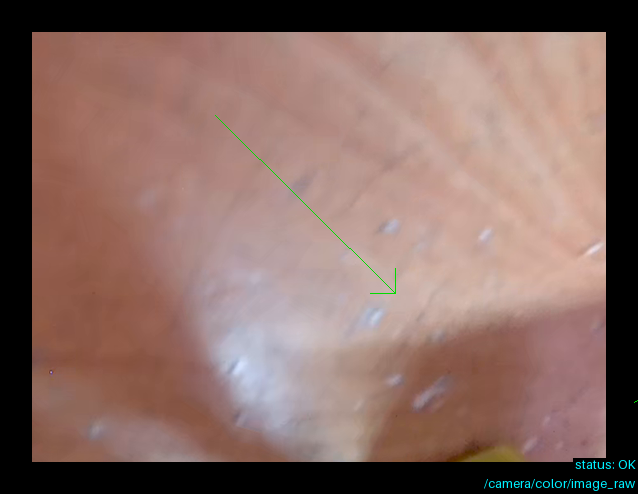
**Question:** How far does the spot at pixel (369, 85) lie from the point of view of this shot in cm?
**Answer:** 6

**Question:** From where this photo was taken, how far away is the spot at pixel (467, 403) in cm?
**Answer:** 9

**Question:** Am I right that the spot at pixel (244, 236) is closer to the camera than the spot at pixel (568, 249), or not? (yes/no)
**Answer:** yes

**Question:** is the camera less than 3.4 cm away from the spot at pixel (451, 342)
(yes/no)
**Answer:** no

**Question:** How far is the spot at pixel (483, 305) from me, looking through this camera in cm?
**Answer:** 9

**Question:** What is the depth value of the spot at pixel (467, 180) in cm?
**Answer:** 8

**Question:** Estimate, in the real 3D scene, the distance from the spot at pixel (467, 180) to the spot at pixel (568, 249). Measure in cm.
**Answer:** 3

